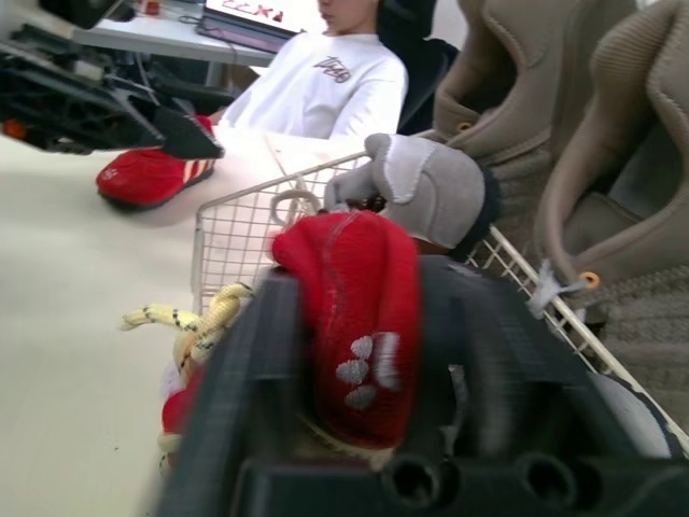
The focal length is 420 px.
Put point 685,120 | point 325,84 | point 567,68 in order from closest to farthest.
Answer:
point 685,120, point 567,68, point 325,84

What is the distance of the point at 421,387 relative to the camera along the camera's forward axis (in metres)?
0.081

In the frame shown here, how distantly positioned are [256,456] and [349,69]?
0.923 m

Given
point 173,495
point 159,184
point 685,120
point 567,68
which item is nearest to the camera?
point 173,495

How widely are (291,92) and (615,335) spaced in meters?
0.891

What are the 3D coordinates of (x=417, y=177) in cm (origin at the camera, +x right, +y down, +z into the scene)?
(3.3, -3.7, 19.0)

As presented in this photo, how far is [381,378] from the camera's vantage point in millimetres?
81

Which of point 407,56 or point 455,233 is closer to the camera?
point 455,233

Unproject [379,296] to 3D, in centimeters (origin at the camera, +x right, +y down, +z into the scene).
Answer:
(0.7, 0.8, 8.7)

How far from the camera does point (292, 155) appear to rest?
25.36 inches

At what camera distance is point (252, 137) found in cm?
66.2

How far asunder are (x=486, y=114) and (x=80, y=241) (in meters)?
0.347

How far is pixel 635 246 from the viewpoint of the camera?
5.47 inches

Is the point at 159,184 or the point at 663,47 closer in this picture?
the point at 663,47

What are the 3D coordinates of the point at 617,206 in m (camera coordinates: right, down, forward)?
(0.094, -0.018, 0.142)

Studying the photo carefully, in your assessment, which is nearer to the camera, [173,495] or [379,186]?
[173,495]

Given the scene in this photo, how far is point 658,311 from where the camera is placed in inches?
5.51

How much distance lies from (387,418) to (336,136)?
849 millimetres

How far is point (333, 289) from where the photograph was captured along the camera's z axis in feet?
0.282

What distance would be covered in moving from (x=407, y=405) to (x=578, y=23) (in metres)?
0.194

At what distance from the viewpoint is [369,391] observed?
0.081 m

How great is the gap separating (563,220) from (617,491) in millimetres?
122

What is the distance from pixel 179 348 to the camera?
11.1 centimetres
